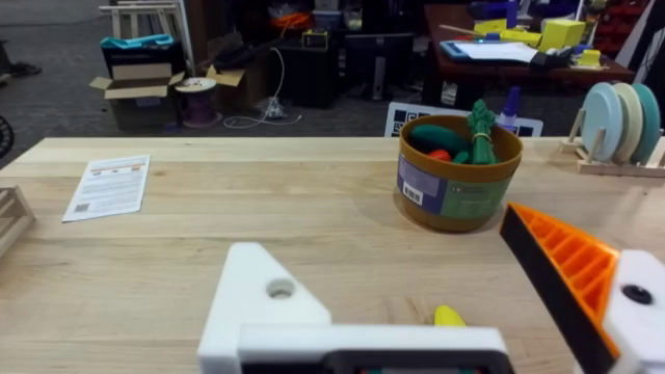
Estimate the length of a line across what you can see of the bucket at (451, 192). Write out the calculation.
Actual size ≈ 12.1 cm
Edges: (398, 168), (510, 179)
Apparent size = √((510 − 398)² + (179 − 168)²) = 113 px
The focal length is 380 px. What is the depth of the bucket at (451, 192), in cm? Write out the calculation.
Depth = focal length × actual size ÷ apparent size = 380 × 12.1 ÷ 113 = 40.7 cm
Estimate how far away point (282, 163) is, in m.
0.59
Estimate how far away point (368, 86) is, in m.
3.44
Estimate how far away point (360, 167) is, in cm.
58.2
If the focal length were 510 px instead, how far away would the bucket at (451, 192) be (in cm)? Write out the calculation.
Depth = focal length × actual size ÷ apparent size = 510 × 12.1 ÷ 113 = 54.6 cm
